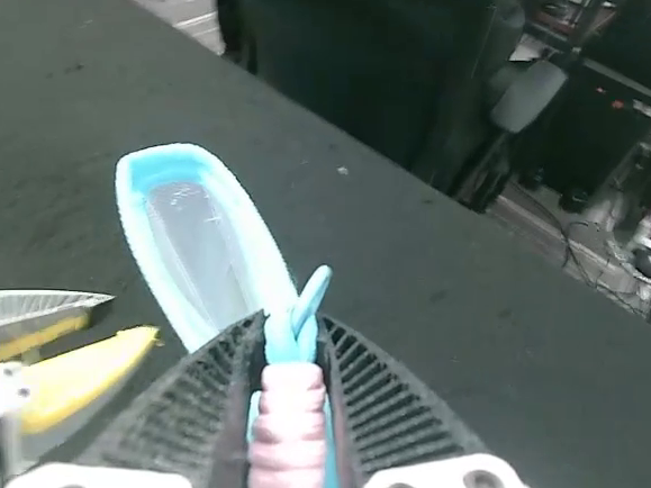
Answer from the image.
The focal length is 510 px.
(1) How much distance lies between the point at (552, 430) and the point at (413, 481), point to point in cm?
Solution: 32.4 centimetres
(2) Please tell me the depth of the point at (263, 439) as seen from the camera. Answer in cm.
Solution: 10.8 centimetres
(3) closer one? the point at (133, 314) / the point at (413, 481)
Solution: the point at (413, 481)
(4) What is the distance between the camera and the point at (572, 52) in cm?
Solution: 102.0 centimetres
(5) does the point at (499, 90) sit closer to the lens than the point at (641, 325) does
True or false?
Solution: false
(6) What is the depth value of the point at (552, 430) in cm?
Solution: 35.1 centimetres
